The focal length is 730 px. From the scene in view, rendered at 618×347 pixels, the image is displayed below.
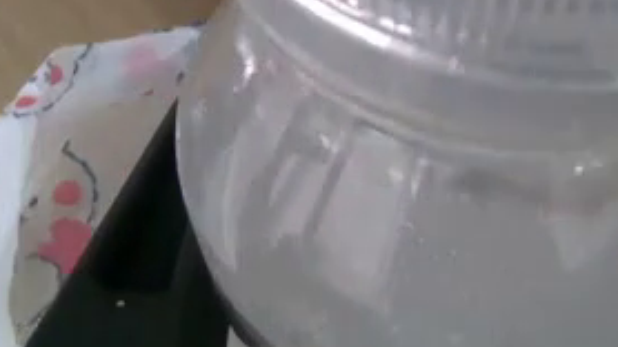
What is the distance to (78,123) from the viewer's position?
433 mm

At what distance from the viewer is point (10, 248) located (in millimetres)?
363

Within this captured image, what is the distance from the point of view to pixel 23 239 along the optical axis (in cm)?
38.1

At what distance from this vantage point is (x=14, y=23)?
1.724ft

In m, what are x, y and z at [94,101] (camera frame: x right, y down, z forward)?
(-0.126, -0.043, 0.436)

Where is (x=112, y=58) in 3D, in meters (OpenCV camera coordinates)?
(-0.118, -0.069, 0.440)

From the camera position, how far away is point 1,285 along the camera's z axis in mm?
353

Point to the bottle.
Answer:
[539,85]

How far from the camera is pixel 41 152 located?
0.412 m

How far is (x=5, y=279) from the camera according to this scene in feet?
1.172

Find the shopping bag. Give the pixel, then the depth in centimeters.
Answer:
(12, 227), 36.8 centimeters

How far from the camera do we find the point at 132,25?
0.539 m
